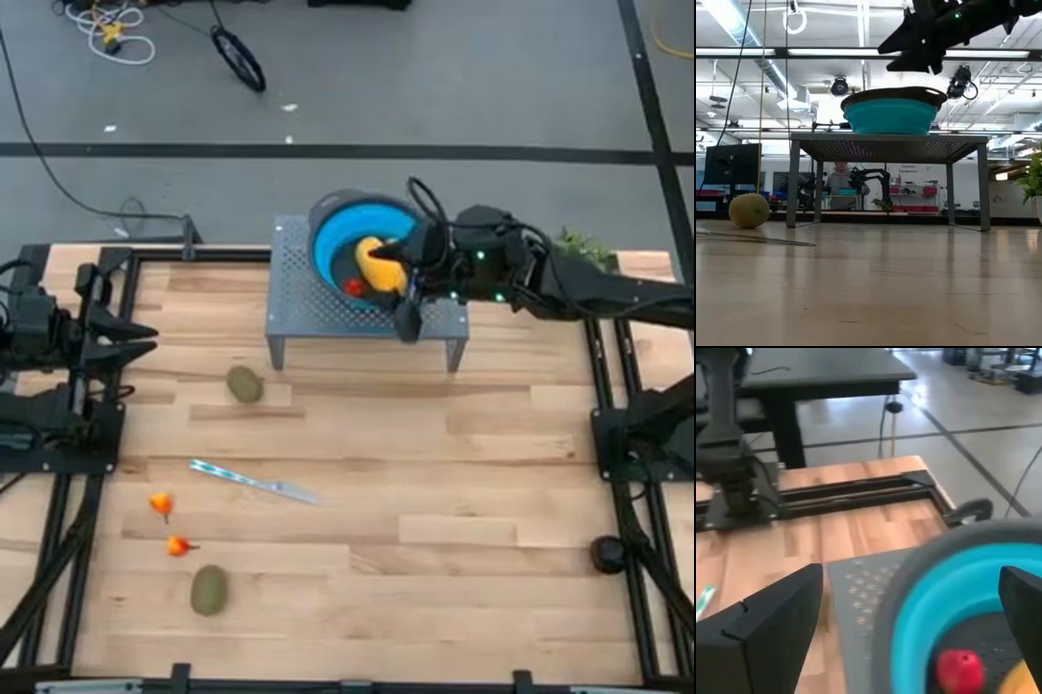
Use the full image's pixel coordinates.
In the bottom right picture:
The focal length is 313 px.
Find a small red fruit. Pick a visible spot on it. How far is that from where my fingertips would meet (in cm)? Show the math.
Where the fingertips would meet: at (917, 576), depth ≈ 10.9 cm
Small red fruit: at (958, 666), depth ≈ 19.7 cm
Ahead = object depth - fingertip depth = 19.7 - 10.9 = 8.8 cm
Right of the fingertips ≈ 3.5 cm
Down from the fingertips ≈ 7.3 cm
Total distance = sqrt(ahead^2 + right^2 + down^2) = sqrt(8.8^2 + 3.5^2 + 7.3^2) = 12.0 cm
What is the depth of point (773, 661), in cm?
7.0
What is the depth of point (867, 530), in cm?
57.0
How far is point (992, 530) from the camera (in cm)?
22.3
